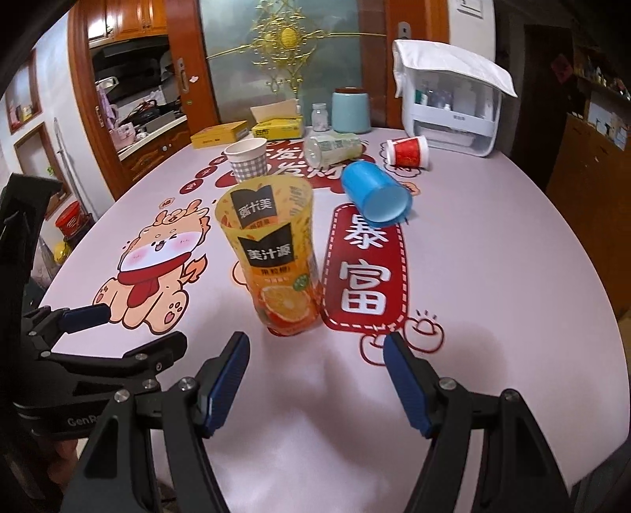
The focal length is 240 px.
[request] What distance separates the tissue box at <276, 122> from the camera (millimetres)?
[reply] 566 mm
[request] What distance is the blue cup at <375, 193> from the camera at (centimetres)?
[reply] 27.4 cm
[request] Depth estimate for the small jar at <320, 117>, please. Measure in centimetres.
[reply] 59.7 cm
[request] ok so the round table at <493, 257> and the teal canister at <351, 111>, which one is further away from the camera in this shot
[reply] the teal canister
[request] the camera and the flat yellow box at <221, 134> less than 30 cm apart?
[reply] no
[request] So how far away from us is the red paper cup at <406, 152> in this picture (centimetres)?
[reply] 39.7 cm
